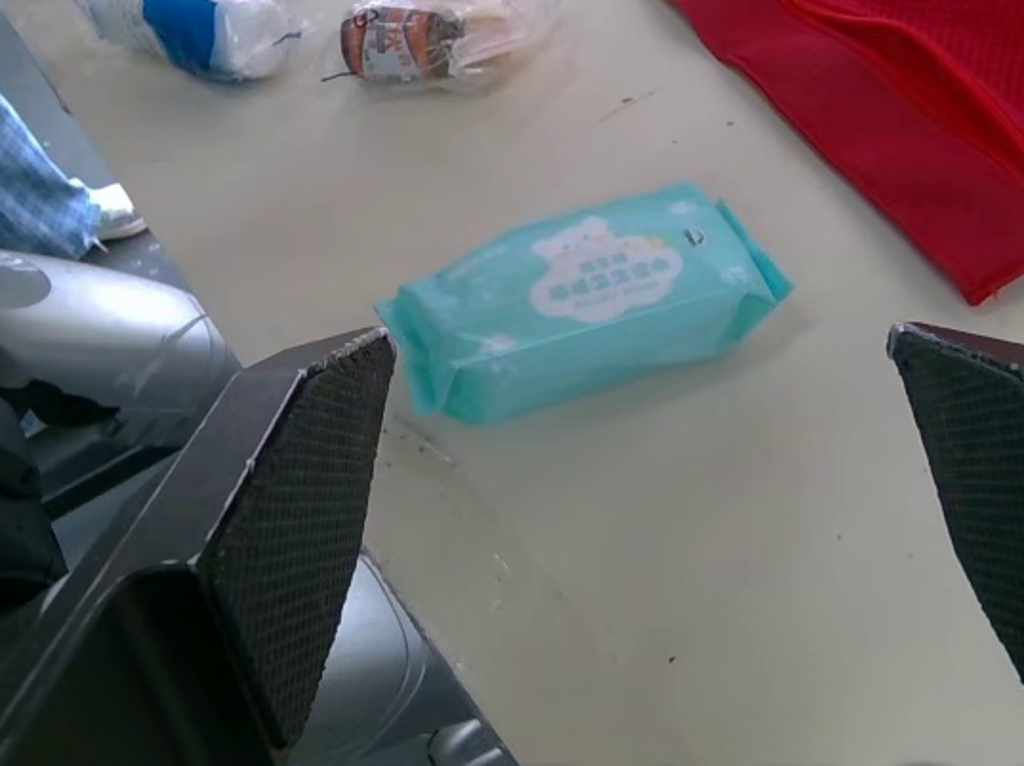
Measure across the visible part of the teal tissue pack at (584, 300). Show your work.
True size ≈ 4.8 cm
Opposite edges: (560, 216), (609, 383)
Size in the image = √((609 - 560)² + (383 - 216)²) = 174 px
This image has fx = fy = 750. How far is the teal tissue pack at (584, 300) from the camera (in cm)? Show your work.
Depth = focal length · true size / size in the image = 750 · 4.8 / 174 = 20.7 cm
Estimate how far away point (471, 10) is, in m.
0.291
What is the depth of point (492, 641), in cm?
16.5
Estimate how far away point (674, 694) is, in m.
0.155
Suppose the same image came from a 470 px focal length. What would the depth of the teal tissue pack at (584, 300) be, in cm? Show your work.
Depth = focal length · true size / size in the image = 470 · 4.8 / 174 = 13.0 cm
